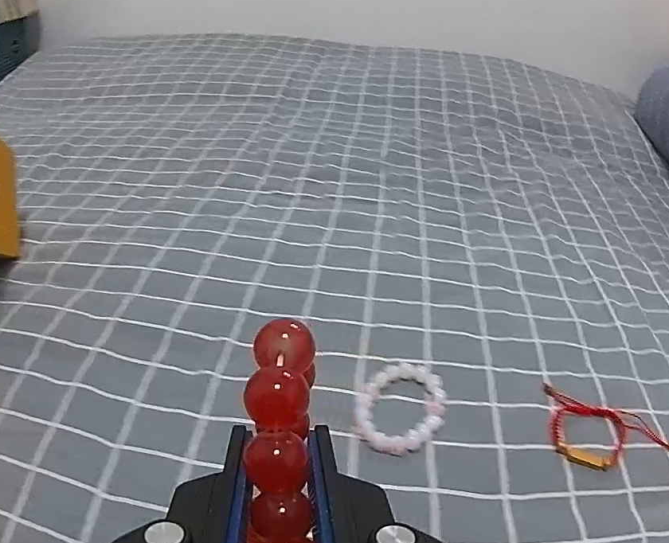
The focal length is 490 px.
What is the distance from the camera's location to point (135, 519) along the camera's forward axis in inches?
9.33

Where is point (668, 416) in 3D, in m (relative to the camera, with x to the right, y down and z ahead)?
(0.284, 0.111, 0.328)

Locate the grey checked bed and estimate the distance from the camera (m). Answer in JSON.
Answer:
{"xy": [391, 185], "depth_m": 0.613}

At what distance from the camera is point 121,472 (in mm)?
261

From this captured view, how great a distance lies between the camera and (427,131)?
0.779 meters

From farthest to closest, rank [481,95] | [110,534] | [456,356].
[481,95] → [456,356] → [110,534]

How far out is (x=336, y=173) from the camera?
0.629m

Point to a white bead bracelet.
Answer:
(401, 408)

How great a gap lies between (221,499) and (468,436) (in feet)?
0.858

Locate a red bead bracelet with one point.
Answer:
[281, 440]

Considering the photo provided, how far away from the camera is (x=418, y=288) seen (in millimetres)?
445

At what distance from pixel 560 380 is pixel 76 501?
0.360 metres

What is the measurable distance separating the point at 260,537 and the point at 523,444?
0.852 feet

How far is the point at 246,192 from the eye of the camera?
1.883ft

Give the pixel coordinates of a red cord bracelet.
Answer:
(594, 436)

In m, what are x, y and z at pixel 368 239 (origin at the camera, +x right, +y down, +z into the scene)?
(0.035, -0.034, 0.508)

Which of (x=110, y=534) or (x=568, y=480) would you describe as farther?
(x=568, y=480)

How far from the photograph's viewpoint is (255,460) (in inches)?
3.71

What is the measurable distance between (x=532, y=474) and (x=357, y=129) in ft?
1.970

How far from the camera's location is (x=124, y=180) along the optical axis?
59.2 centimetres

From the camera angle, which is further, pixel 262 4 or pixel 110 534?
pixel 262 4
